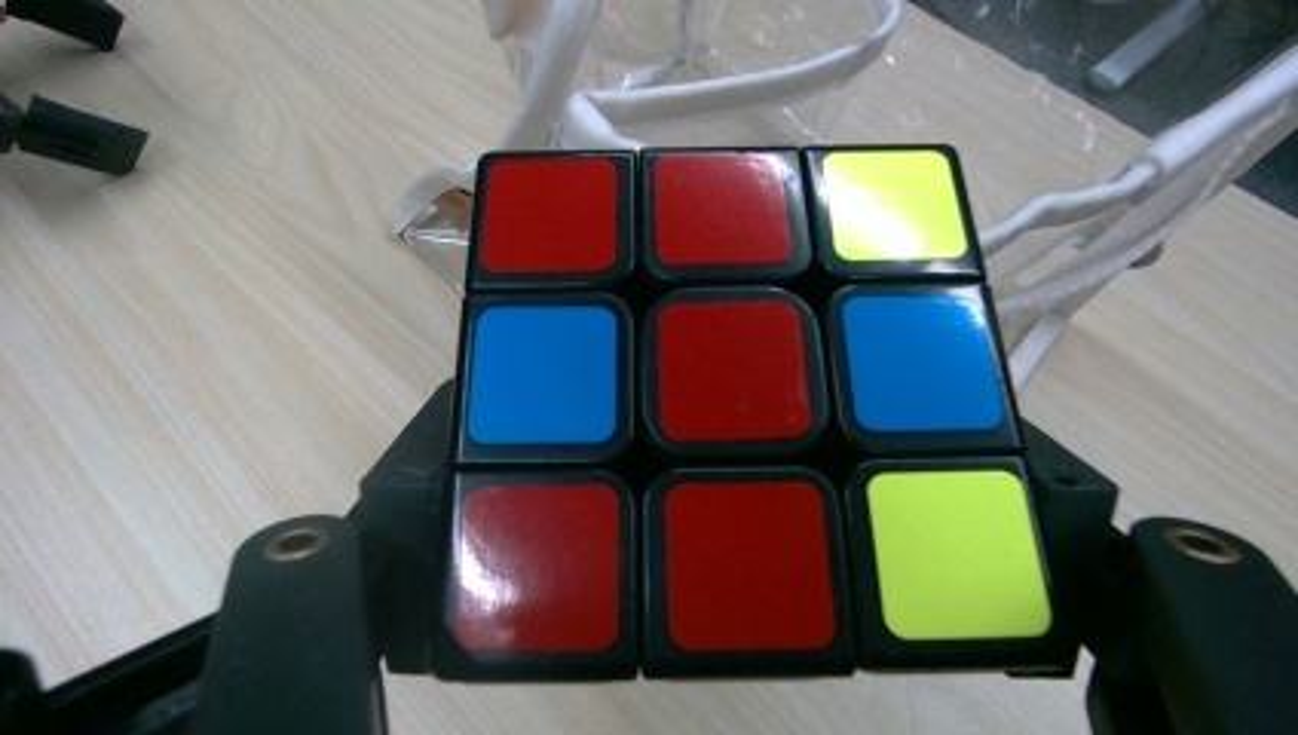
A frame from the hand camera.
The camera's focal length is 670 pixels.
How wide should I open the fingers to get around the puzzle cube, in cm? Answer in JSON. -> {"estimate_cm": 5.1}
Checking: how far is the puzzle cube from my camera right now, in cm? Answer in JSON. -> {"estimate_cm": 6.0}
